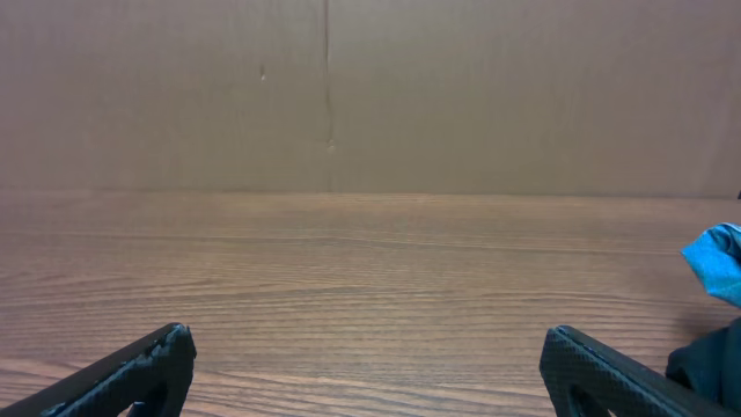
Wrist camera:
> Is the dark garment located at (703, 366) right of the gripper or left of it?
right
> To point my fingers straight at the dark garment located at (703, 366), up or down in my image?
down
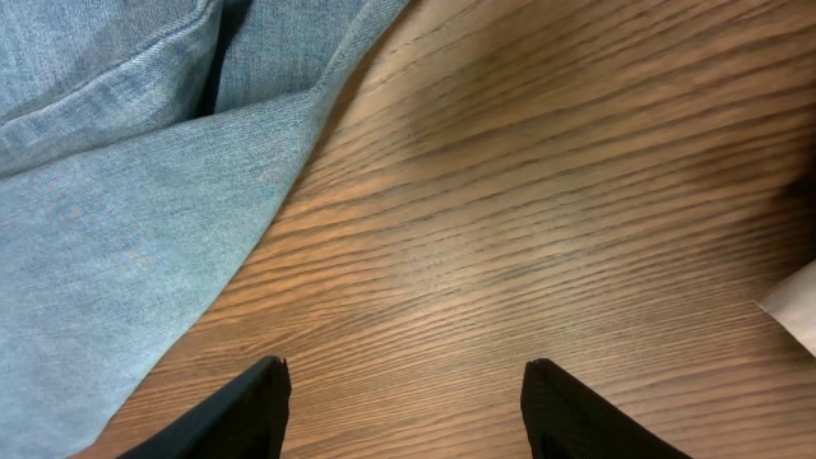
> Is the jeans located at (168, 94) right of the gripper or left of it?
left
> To point my fingers straight at the jeans, up or down in my image?
up
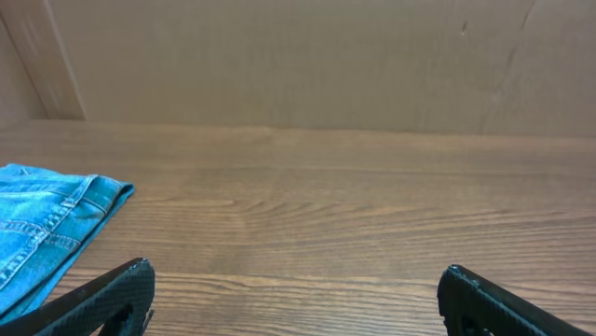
> Is the jeans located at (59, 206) right of the gripper or left of it?
left
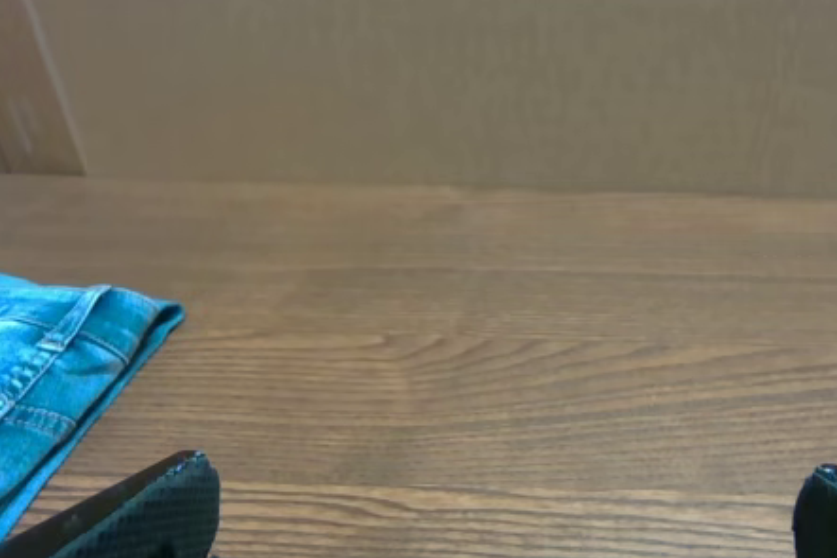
> Is the jeans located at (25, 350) right of the gripper or left of it?
left
